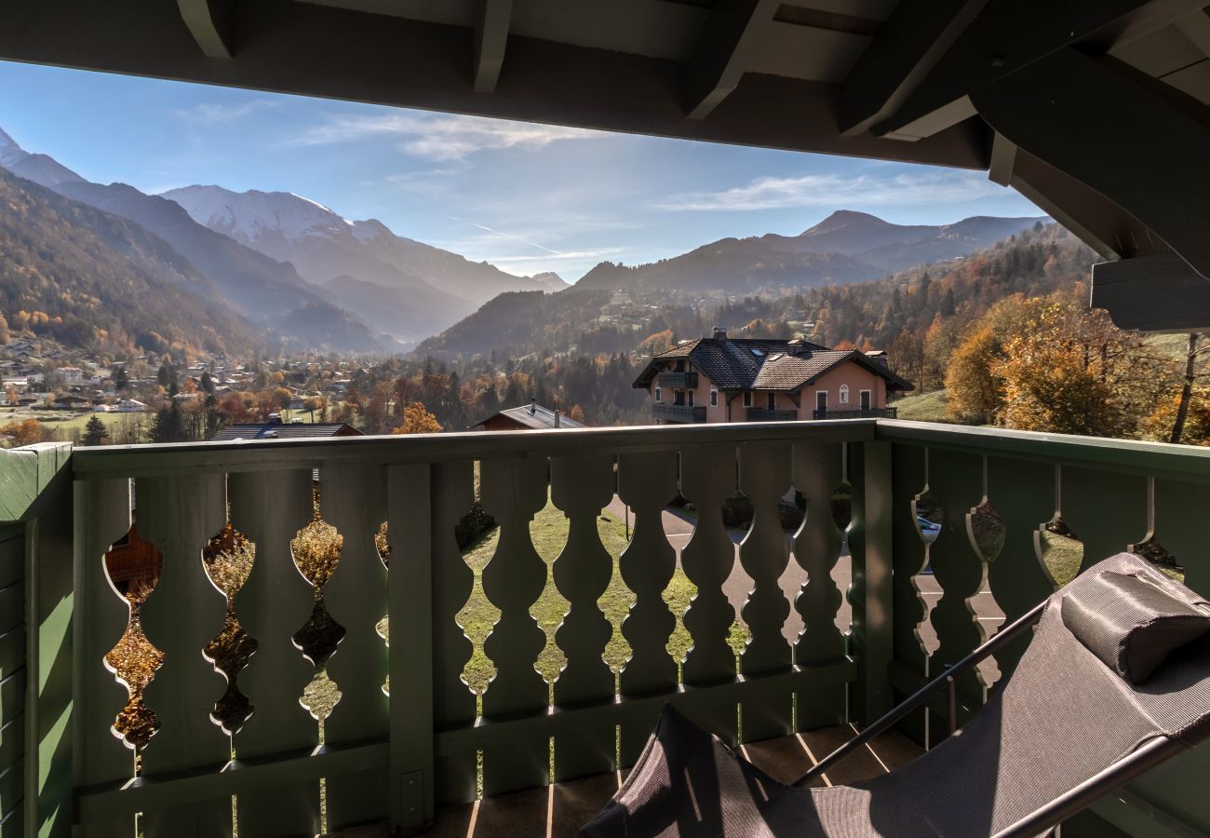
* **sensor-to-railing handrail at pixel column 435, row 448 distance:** 2.3 m
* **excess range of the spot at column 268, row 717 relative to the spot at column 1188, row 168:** 0.4 m
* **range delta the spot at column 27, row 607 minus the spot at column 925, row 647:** -0.7 m
